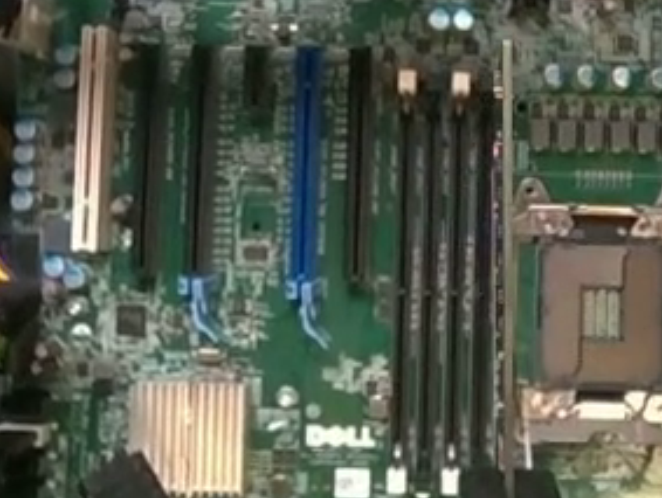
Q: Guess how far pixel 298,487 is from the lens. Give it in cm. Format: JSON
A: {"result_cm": 37.1}
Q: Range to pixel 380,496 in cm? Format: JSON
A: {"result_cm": 36.8}
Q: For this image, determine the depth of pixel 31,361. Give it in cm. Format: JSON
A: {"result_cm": 37.7}
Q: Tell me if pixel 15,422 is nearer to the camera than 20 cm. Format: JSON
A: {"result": false}
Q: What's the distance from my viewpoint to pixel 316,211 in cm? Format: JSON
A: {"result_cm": 36.4}
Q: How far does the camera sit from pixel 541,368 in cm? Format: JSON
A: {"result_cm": 35.7}
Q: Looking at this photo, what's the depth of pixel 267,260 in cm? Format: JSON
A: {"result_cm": 36.8}
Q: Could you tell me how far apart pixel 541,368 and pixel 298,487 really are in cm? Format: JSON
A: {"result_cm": 10.5}
